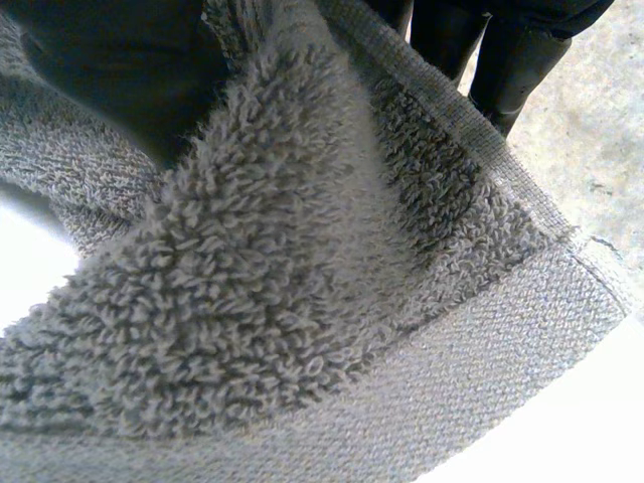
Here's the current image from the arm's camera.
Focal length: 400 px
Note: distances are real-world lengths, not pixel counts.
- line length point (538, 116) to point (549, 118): 1.4 centimeters
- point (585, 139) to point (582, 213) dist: 10.5 centimeters
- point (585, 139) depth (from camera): 53.7 centimeters
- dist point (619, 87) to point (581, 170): 11.1 centimeters
